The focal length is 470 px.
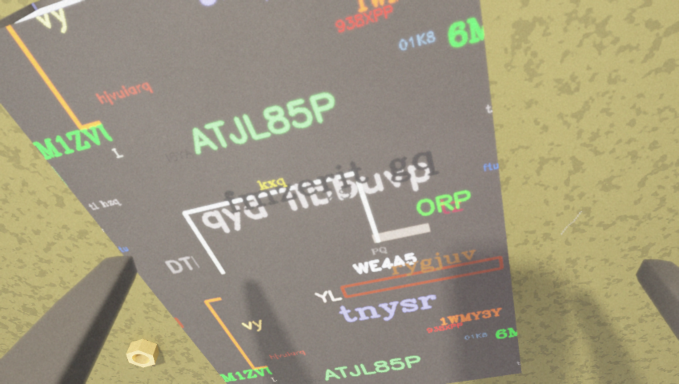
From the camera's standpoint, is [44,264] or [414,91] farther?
[44,264]

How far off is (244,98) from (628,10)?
0.366 feet

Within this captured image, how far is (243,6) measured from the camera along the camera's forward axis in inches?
4.01

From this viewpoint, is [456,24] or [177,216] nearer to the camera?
[456,24]

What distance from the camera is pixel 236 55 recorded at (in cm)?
10.9

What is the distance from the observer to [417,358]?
0.18 m

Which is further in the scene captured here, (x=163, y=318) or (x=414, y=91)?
(x=163, y=318)

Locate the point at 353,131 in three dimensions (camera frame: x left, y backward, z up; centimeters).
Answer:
(-0.4, -12.1, 1.6)

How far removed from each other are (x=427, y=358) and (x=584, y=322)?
0.09 meters

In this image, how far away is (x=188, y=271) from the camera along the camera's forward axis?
6.04 inches

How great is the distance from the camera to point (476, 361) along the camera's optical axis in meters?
0.18

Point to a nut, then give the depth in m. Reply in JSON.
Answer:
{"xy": [142, 353], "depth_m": 0.229}

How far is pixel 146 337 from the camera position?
23.2 cm

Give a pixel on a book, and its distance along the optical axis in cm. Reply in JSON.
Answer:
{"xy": [285, 175], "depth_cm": 12.9}

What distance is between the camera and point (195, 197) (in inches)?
5.29

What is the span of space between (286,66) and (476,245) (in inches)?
3.12

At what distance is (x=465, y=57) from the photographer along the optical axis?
108mm

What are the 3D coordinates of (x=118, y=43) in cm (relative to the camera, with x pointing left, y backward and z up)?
(5.1, -10.7, 3.4)
